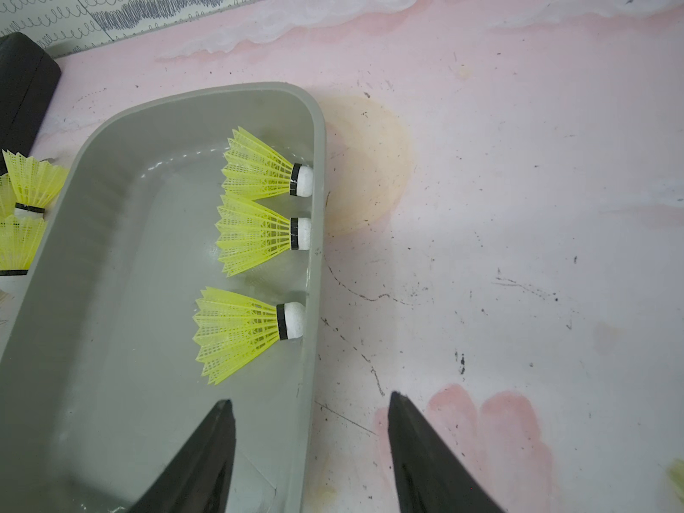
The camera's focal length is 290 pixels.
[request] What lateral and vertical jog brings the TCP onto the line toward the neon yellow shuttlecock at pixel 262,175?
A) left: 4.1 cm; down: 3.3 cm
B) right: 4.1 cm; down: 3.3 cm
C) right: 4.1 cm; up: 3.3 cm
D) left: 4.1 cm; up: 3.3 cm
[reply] D
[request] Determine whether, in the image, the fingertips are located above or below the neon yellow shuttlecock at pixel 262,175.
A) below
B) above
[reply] A
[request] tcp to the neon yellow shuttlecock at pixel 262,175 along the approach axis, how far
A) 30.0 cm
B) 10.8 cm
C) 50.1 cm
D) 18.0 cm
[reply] D
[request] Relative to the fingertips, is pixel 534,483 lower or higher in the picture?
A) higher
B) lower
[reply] B
